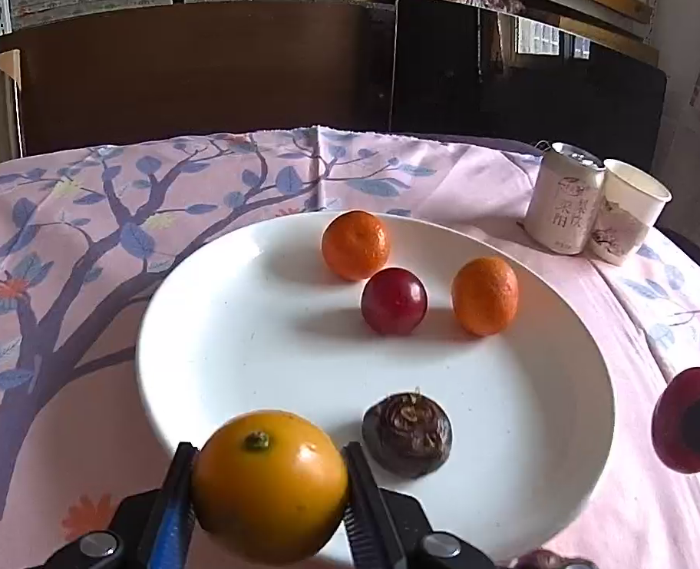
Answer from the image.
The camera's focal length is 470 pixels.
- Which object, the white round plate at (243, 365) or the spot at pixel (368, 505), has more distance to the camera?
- The white round plate at (243, 365)
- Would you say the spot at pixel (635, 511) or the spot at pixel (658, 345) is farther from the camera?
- The spot at pixel (658, 345)
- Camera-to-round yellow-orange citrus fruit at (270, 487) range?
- 9.2 centimeters
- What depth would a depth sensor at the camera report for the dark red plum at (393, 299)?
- 26.1 centimeters
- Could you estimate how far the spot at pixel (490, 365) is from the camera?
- 27.0 centimeters
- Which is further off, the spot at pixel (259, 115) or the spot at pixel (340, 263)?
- The spot at pixel (259, 115)
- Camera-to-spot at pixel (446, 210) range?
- 43.6 centimeters
